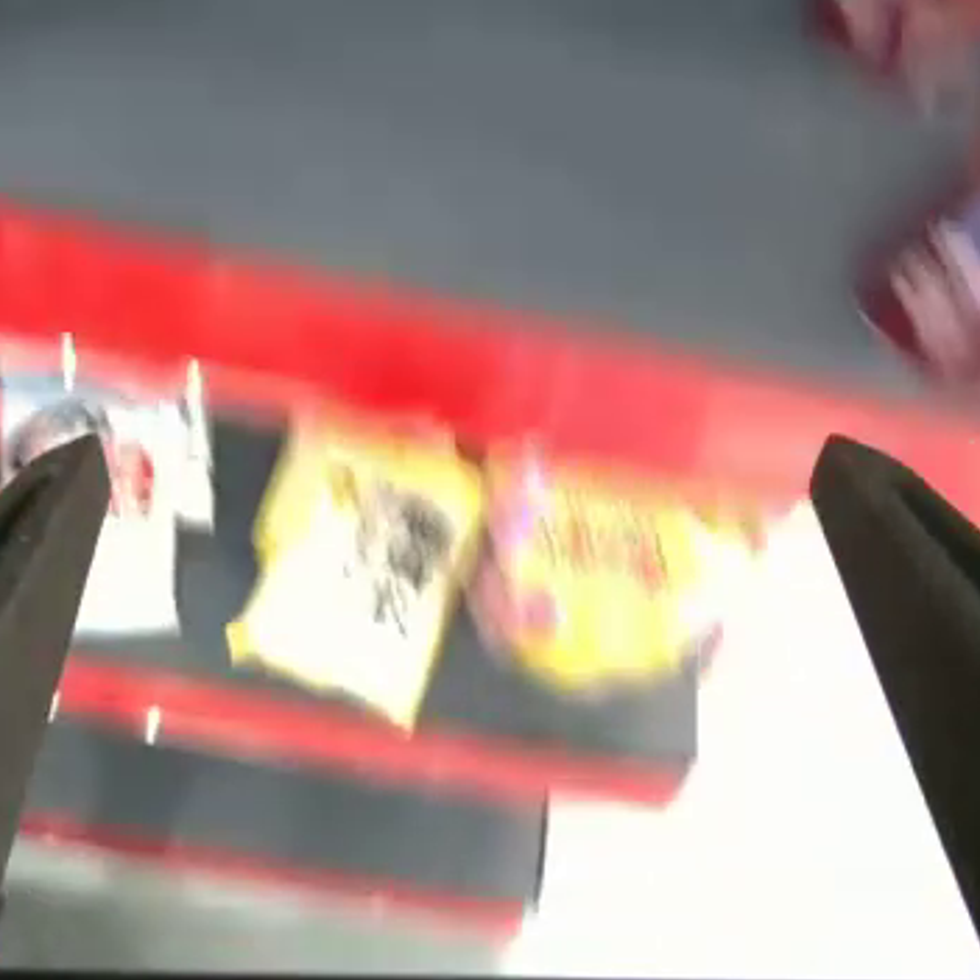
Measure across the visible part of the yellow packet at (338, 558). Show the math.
Real span ≈ 14.8 cm
Edges: (261, 532), (453, 598)
Span in pixels = √((453 − 261)² + (598 − 532)²) = 203 px
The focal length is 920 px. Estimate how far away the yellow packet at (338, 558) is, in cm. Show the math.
Distance = focal length × real span / span in pixels = 920 × 14.8 / 203 = 67.1 cm
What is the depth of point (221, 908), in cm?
106.8
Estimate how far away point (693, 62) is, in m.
0.333
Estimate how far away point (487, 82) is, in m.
0.309
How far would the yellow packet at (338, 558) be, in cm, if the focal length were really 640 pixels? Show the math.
Distance = focal length × real span / span in pixels = 640 × 14.8 / 203 = 46.7 cm
